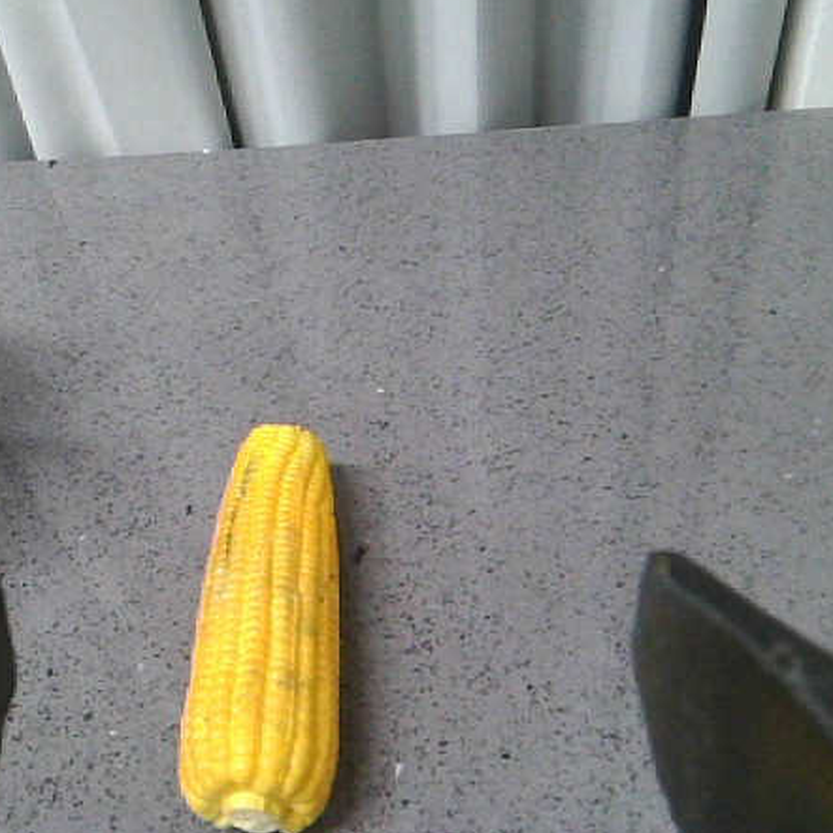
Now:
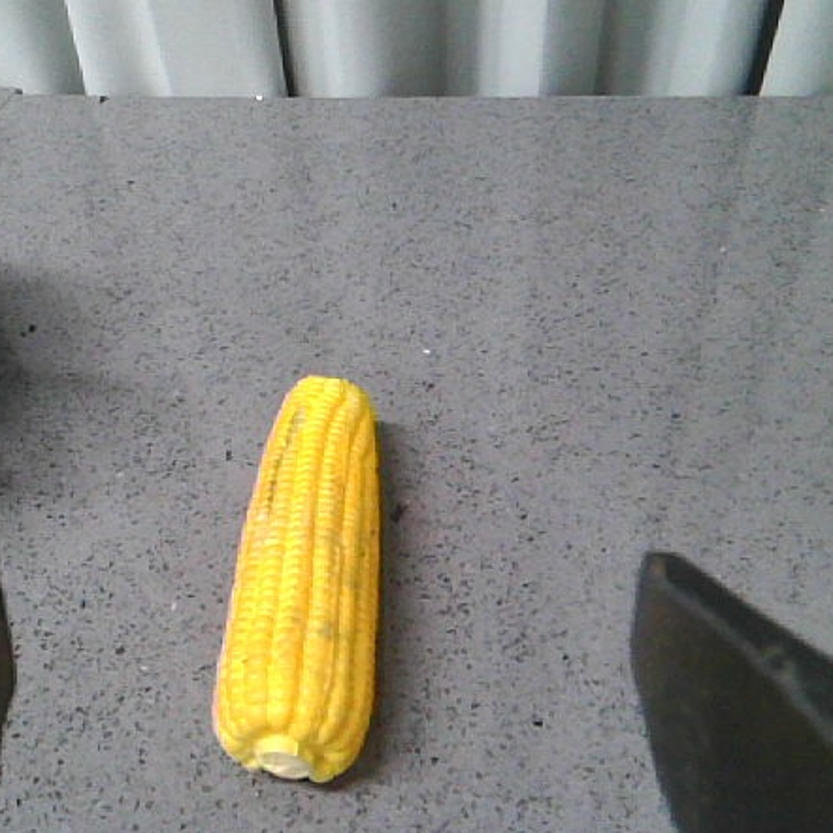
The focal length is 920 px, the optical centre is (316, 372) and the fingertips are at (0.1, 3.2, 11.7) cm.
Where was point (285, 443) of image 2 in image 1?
[240, 494]
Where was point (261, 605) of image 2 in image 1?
[220, 661]
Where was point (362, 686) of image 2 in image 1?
[326, 734]
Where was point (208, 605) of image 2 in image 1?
[174, 663]
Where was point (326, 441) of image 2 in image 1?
[281, 489]
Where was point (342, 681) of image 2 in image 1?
[304, 731]
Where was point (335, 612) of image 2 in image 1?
[295, 662]
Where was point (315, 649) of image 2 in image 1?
[276, 700]
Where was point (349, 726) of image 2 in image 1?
[314, 776]
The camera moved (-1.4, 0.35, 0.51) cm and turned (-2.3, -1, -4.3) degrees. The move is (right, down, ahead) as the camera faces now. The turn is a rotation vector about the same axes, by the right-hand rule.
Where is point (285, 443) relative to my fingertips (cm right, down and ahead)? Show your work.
In image 1: (240, 494)
Lens distortion: small
Corrected for the turn = (240, 494) rotated by (2.3, 1, 4.3) degrees = (249, 451)
Disparity in x = 249 - 285 = -36 px
Pixels from centre = 249 - 316 = -67 px
Depth = (focal length · move right - pixels from centre · move ahead) / disparity = (920 · (-1.4) - (-67) · 0.51) / (-36) = (-1288 - (-34.17)) / (-36) = -1253.83 / (-36) = 34.8 cm
Right of the camera = (x - centre x) · depth / focal length = (285 - 316) · 34.8 / 920 = -1.2 cm
Down from the camera = (y - centre y) · depth / focal length = (443 - 372) · 34.8 / 920 = 2.7 cm
From the fingertips = (right, down, depth) - fingertips = (-1.2, 2.7, 34.8) - (0.1, 3.2, 11.7) = (-1.3, -0.5, 23.1) cm
Is that point where the fingertips would close? no
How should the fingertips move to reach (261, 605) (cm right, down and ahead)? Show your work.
In image 1: (220, 661)
Lens distortion: small
Corrected for the turn = (220, 661) rotated by (2.3, 1, 4.3) degrees = (217, 613)
Disparity in x = 217 - 261 = -44 px
Pixels from centre = 217 - 316 = -99 px
Depth = (focal length · move right - pixels from centre · move ahead) / disparity = (920 · (-1.4) - (-99) · 0.51) / (-44) = (-1288 - (-50.49)) / (-44) = -1237.51 / (-44) = 28.1 cm
Right of the camera = (x - centre x) · depth / focal length = (261 - 316) · 28.1 / 920 = -1.7 cm
Down from the camera = (y - centre y) · depth / focal length = (605 - 372) · 28.1 / 920 = 7.1 cm
From the fingertips = (right, down, depth) - fingertips = (-1.7, 7.1, 28.1) - (0.1, 3.2, 11.7) = (-1.8, 3.9, 16.4) cm
Is that point where the fingertips would close? no
